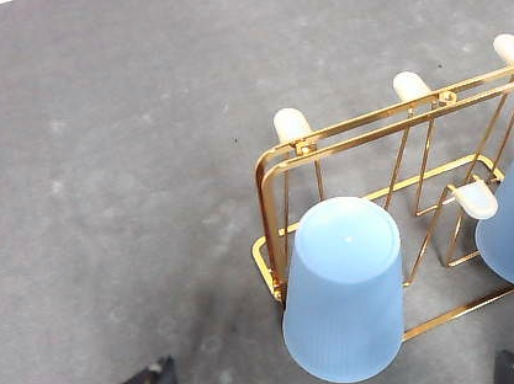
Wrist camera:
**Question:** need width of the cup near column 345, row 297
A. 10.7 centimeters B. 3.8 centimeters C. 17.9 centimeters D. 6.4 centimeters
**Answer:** D.

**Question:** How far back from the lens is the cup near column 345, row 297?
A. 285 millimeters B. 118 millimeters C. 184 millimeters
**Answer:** A.

